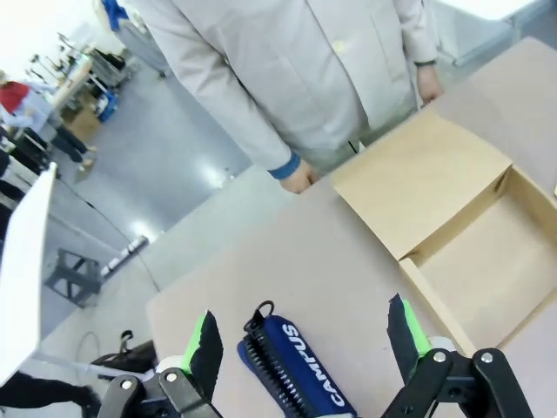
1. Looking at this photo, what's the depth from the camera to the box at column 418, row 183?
From where the picture was taken, the box at column 418, row 183 is about 44.9 cm away.
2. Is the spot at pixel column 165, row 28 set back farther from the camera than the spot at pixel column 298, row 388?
yes
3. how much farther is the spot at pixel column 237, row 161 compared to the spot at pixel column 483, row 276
Depth-wise, the spot at pixel column 237, row 161 exceeds the spot at pixel column 483, row 276 by 163.2 cm.
